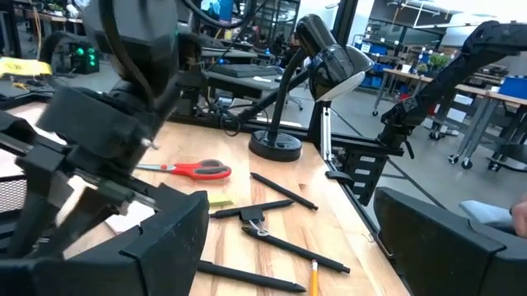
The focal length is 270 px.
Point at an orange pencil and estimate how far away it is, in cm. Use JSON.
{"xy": [315, 275], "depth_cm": 30.2}
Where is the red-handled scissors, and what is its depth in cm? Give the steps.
Pixel: (207, 169)
Edge pixels: (145, 169), (230, 169)
Size in the image = 230 − 145 = 85 px
Actual size ≈ 14.7 cm
Depth = focal length × actual size ÷ size in the image = 270 × 14.7 ÷ 85 = 46.7 cm
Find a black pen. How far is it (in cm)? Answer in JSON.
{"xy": [258, 177], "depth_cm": 49.3}
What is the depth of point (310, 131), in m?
0.742
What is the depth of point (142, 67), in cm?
20.3
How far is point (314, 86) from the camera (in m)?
0.512
